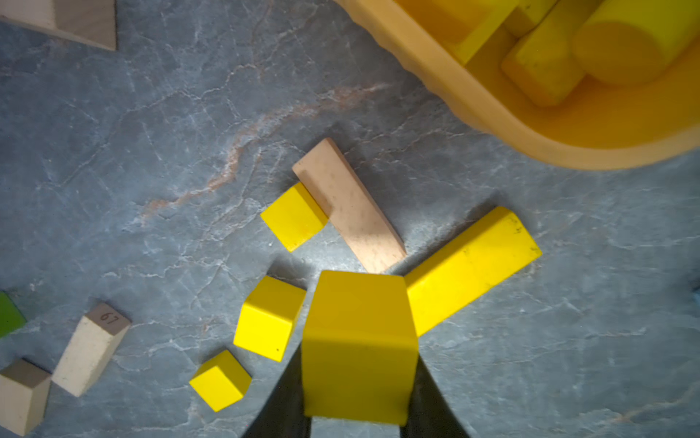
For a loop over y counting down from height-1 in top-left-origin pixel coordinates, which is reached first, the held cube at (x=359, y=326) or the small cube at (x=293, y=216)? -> the held cube
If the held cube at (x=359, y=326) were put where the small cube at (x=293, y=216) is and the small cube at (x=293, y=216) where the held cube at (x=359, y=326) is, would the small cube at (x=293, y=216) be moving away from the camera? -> no
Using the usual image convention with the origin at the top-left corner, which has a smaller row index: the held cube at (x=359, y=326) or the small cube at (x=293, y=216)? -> the small cube
